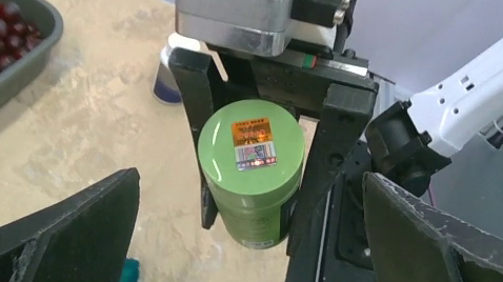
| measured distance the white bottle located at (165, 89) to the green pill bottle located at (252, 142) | 36 cm. |
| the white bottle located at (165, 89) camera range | 52 cm. |
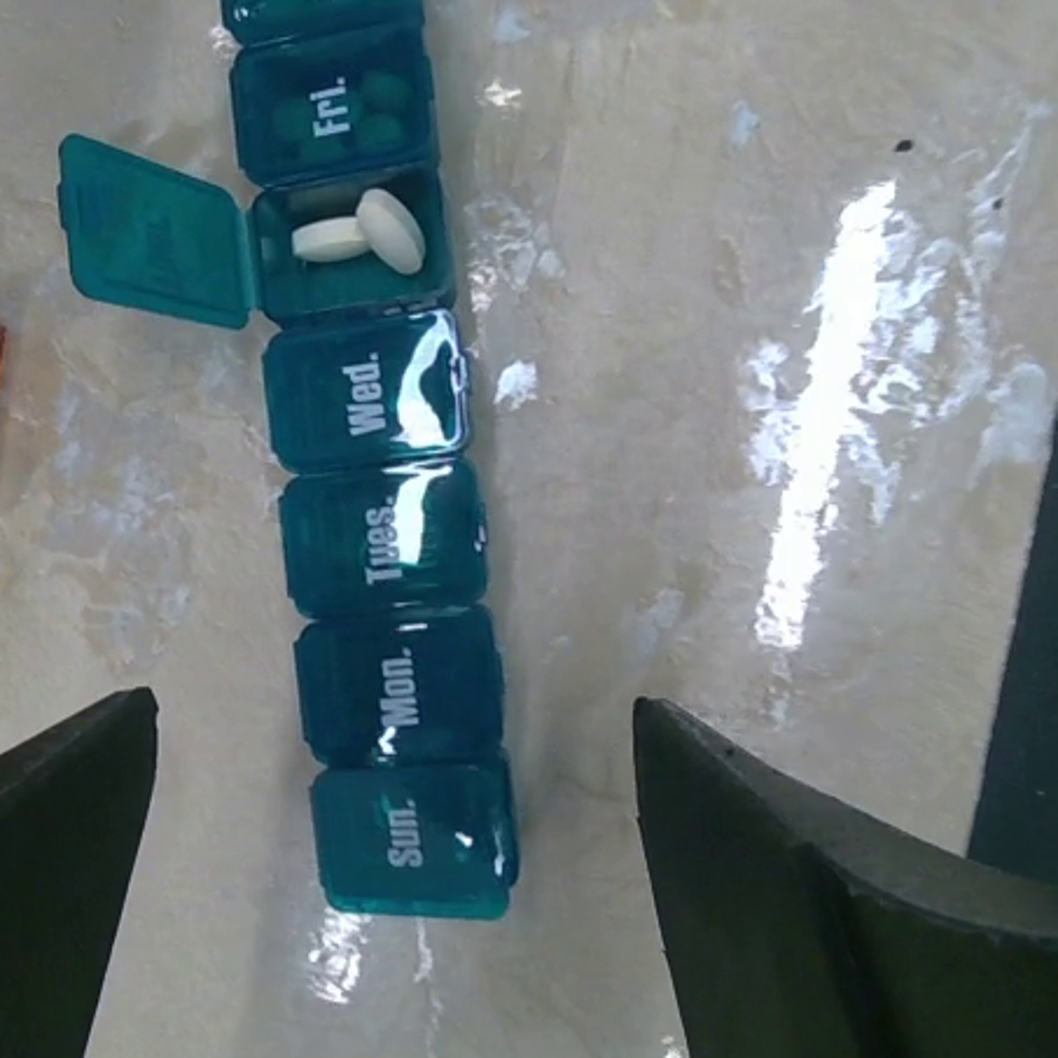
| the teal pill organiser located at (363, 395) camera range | 17 cm. |
